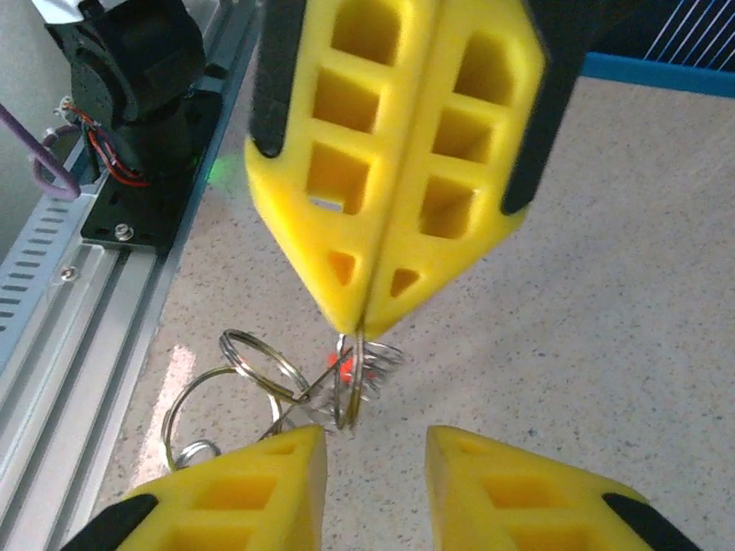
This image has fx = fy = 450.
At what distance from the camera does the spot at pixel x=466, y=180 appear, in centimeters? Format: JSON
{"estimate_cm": 7.7}
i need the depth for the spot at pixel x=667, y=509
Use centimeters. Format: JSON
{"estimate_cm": 30.5}
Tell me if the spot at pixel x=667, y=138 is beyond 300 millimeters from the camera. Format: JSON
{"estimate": true}
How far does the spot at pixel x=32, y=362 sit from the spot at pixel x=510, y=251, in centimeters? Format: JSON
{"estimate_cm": 38.4}
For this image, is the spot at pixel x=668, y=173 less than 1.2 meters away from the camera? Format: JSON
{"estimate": true}
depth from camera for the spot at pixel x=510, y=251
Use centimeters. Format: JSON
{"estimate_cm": 40.8}
